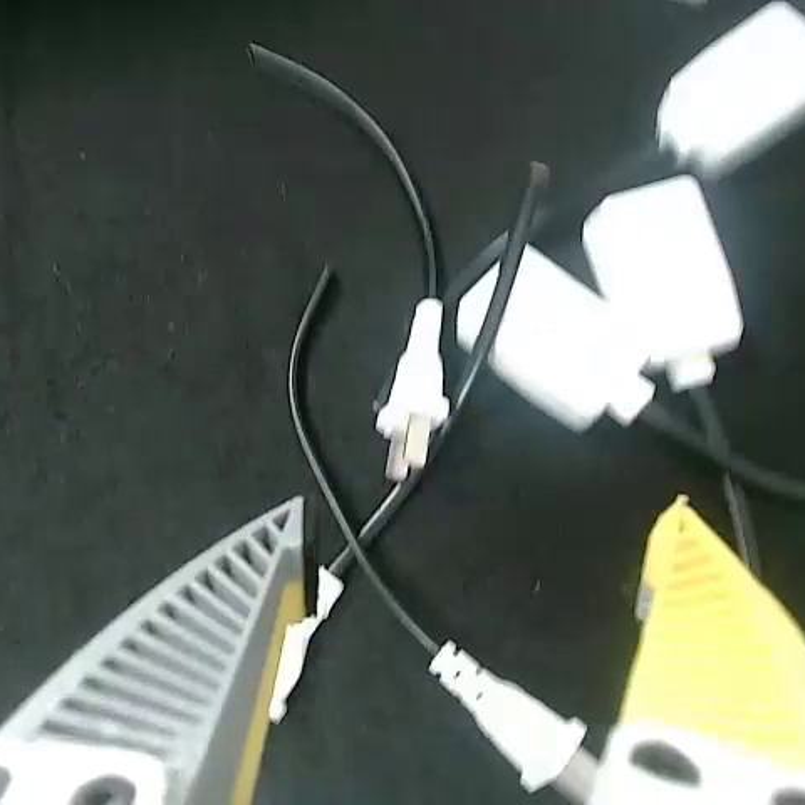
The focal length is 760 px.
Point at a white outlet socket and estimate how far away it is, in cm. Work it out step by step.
Location: (664, 269)
Edges: (632, 190), (702, 384)
Apparent size = sqrt((702 - 632)**2 + (384 - 190)**2) = 206 px
Physical size ~ 5.9 cm
Distance = focal length * physical size / apparent size = 760 * 5.9 / 206 = 21.8 cm
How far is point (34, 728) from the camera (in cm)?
7.9
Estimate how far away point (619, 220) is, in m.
0.219
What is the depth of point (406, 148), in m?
0.257
